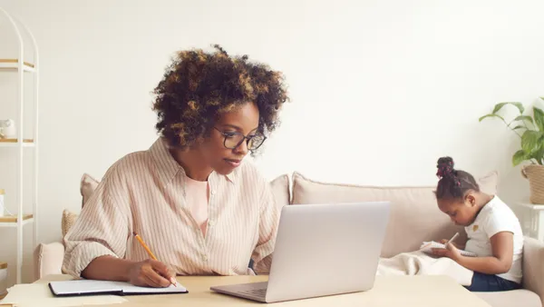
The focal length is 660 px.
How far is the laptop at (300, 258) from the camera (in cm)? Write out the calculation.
Edge pixels: (211, 287), (375, 280)
Physical size: about 34.1 cm
Size in the image = sqrt((375 - 211)^2 + (287 - 280)^2) = 164 px
Distance from the camera = focal length * physical size / size in the image = 660 * 34.1 / 164 = 137.2 cm
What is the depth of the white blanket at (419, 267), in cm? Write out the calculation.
Edge pixels: (379, 261), (473, 272)
Physical size: about 38.0 cm
Size in the image = sqrt((473 - 379)^2 + (272 - 261)^2) = 95 px
Distance from the camera = focal length * physical size / size in the image = 660 * 38.0 / 95 = 264.0 cm
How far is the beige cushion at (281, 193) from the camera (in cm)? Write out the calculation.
Edge pixels: (278, 176), (287, 204)
Physical size: about 13.8 cm
Size in the image = sqrt((287 - 278)^2 + (204 - 176)^2) = 29 px
Distance from the camera = focal length * physical size / size in the image = 660 * 13.8 / 29 = 314.1 cm
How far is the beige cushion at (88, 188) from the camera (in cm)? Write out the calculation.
Edge pixels: (99, 181), (81, 207)
Physical size: about 13.5 cm
Size in the image = sqrt((99 - 81)^2 + (207 - 181)^2) = 32 px
Distance from the camera = focal length * physical size / size in the image = 660 * 13.5 / 32 = 278.4 cm
